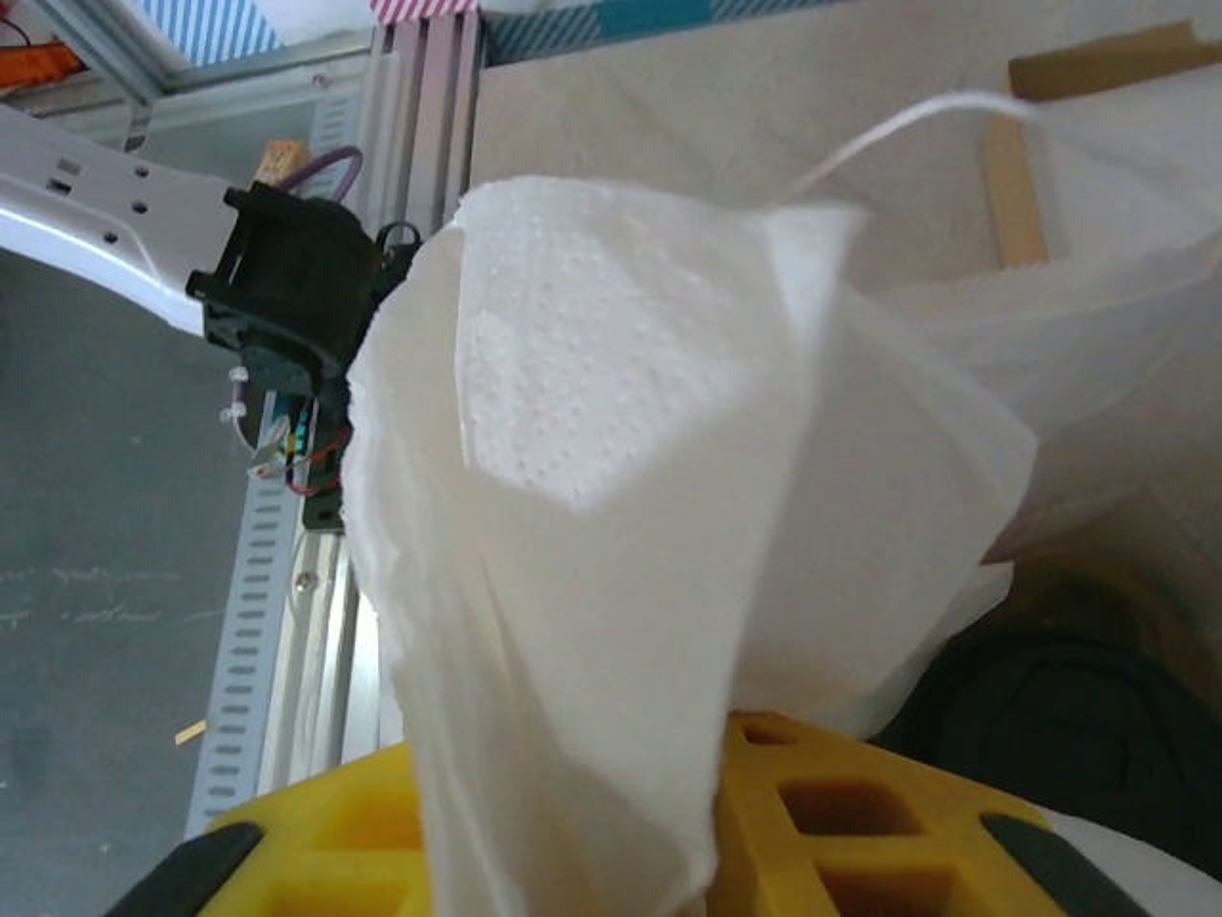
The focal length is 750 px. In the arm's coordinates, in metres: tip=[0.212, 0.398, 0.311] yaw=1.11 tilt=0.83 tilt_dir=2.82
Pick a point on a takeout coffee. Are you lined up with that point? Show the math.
Takeout coffee: pixel (1077, 726)
Going straight down, the gripper lands at: (614, 744)
Error right in the picture ≈ 0.106 m
Error up in the picture ≈ 0.002 m
Picture right, in the arm's axes = (cos(yaw), sin(yaw)) = (cos(1.11), sin(1.11)) = (0.445, 0.896)
Picture up, in the arm's axes = (-sin(yaw), cos(yaw)) = (-0.896, 0.445)
Move = error right * picture right + error up * picture up = 0.106 * (0.445, 0.896) + 0.002 * (-0.896, 0.445) = (0.045, 0.096) m
New position = tip + move = (0.212, 0.398) + (0.045, 0.096) = (0.257, 0.494) m
Distance to move = sqrt(0.045^2 + 0.096^2) = 0.106 m
Lined up (within 0.02 m)? 0.106 >= 0.02, so no
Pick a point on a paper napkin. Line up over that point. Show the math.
Paper napkin: pixel (631, 459)
Going straight down, the gripper lands at: (614, 744)
Error right in the picture ≈ 0.009 m
Error up in the picture ≈ 0.023 m
Picture right, in the arm's axes = (cos(yaw), sin(yaw)) = (cos(1.11), sin(1.11)) = (0.445, 0.896)
Picture up, in the arm's axes = (-sin(yaw), cos(yaw)) = (-0.896, 0.445)
Move = error right * picture right + error up * picture up = 0.009 * (0.445, 0.896) + 0.023 * (-0.896, 0.445) = (-0.017, 0.018) m
New position = tip + move = (0.212, 0.398) + (-0.017, 0.018) = (0.195, 0.416) m
Distance to move = sqrt((-0.017)^2 + 0.018^2) = 0.025 m
Already lined up (within 0.02 m)? 0.025 >= 0.02, so no
